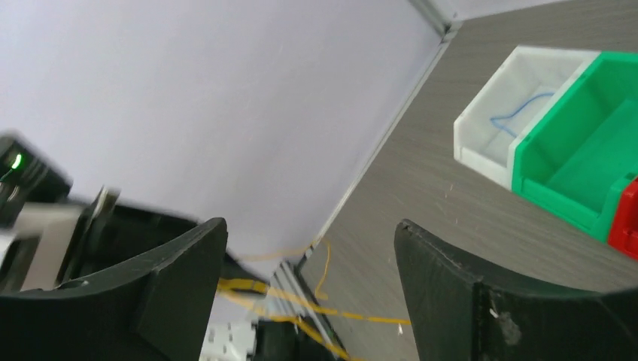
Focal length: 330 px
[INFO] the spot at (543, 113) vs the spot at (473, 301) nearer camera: The spot at (473, 301)
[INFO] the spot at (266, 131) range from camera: 29.5 in
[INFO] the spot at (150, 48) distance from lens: 24.3 in
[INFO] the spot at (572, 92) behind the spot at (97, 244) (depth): 6.5 in
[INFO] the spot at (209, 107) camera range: 27.1 in
